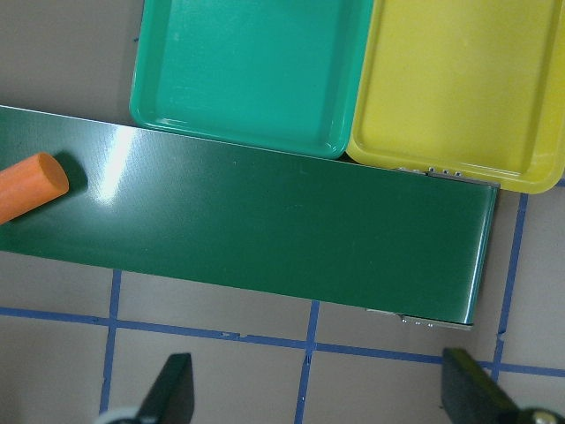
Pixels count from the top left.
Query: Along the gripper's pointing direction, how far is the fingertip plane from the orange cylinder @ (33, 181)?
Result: Approx. 24.8 centimeters
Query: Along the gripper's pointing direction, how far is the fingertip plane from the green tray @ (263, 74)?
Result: Approx. 34.6 centimeters
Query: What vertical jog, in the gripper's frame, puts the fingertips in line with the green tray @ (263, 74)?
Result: 18.3 centimeters up
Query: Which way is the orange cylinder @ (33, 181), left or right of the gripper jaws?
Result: Left
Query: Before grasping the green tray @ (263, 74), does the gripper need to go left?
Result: Yep
